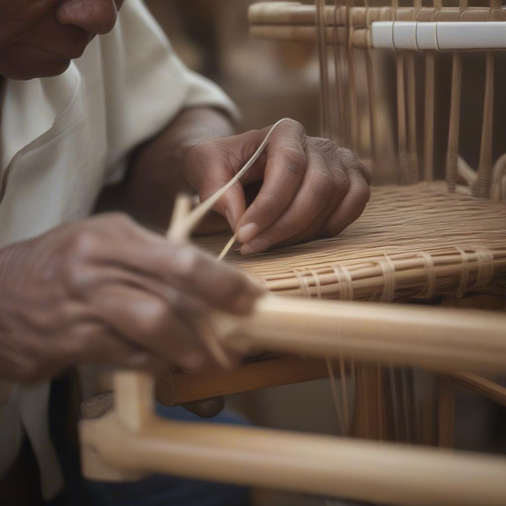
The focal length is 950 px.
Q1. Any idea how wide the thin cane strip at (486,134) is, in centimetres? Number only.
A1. 0.9

